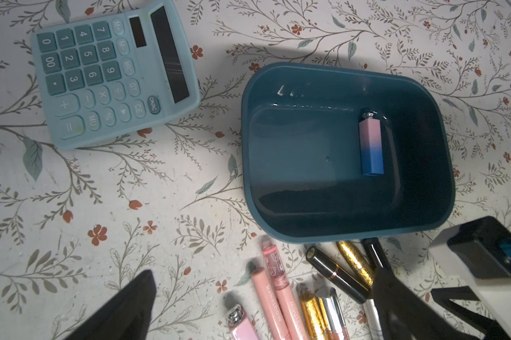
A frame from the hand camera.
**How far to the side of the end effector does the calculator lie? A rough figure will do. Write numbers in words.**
left by one hundred forty-four millimetres

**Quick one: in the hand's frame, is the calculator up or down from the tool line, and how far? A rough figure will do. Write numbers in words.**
up by fifty-four millimetres

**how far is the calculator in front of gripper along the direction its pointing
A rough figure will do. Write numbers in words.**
one hundred sixty-six millimetres

